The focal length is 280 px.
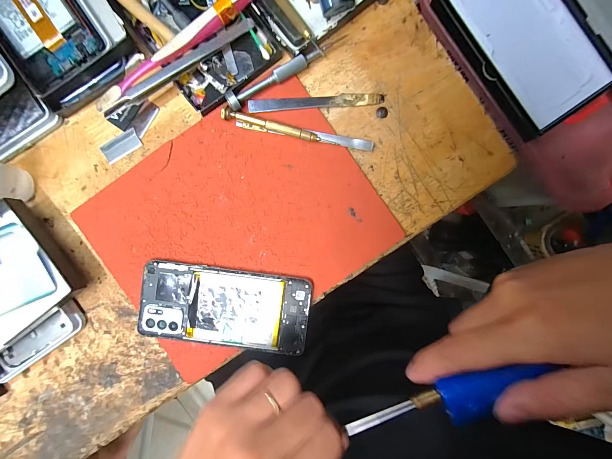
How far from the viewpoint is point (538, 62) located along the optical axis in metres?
0.280

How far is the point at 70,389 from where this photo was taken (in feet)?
0.902

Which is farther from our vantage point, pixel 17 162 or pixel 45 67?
pixel 17 162

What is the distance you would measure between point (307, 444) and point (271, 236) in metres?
0.162

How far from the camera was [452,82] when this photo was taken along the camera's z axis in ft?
0.877

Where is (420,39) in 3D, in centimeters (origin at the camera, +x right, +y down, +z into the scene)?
(10.9, -18.2, 26.6)

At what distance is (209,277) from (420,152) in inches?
9.24

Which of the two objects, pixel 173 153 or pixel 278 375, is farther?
pixel 173 153

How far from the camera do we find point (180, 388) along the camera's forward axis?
0.276 meters

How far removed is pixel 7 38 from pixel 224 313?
30.0cm

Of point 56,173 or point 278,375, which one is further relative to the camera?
point 56,173

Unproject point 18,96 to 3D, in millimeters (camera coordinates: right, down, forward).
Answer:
(-258, -120, 250)

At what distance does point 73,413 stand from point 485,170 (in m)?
0.469

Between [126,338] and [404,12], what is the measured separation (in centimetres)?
41.7

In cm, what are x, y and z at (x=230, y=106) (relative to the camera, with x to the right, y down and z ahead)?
(-6.9, -11.2, 25.2)

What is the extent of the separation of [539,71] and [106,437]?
56.7cm

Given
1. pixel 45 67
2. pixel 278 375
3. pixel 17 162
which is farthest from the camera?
pixel 17 162

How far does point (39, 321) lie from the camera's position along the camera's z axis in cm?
26.2

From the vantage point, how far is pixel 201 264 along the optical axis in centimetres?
26.9

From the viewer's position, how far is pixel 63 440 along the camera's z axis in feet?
0.895

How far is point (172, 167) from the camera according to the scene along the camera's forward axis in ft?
0.875

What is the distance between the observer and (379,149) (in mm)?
271

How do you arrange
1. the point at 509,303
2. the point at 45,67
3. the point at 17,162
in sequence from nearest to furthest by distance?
the point at 509,303, the point at 45,67, the point at 17,162
